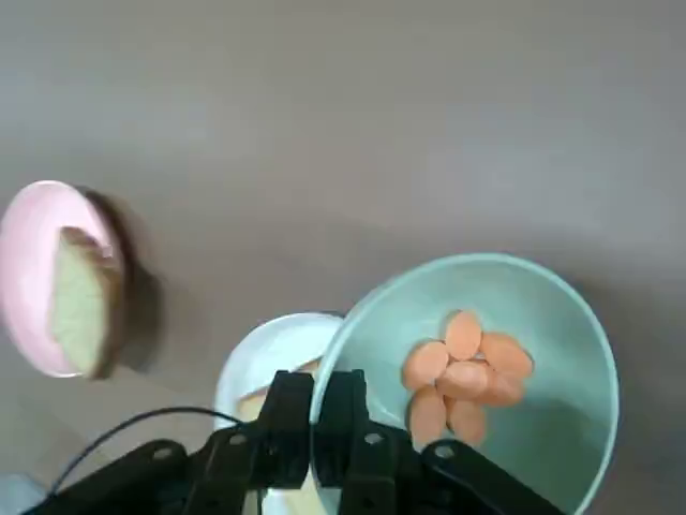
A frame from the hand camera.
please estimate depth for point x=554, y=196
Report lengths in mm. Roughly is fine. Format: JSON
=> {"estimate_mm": 235}
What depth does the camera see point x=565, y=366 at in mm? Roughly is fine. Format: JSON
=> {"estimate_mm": 164}
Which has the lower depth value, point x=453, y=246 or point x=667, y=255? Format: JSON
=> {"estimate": "point x=667, y=255"}
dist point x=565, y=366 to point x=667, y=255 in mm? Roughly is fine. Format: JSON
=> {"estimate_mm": 104}
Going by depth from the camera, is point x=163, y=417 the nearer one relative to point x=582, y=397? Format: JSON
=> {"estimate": false}
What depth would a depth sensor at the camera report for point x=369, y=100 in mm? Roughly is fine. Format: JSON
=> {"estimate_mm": 281}
